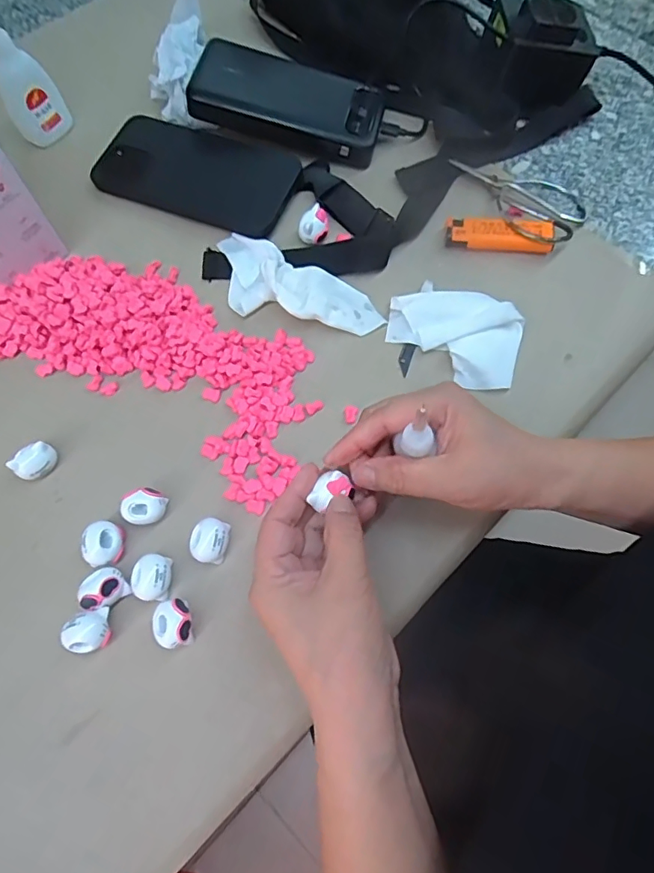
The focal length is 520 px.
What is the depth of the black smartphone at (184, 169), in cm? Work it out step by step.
Opposite edges: (108, 146), (289, 201)
Physical span across the view: about 15.3 cm
Apparent span = sqrt((289 - 108)^2 + (201 - 146)^2) = 189 px
Depth = focal length * physical span / apparent span = 520 * 15.3 / 189 = 42.1 cm
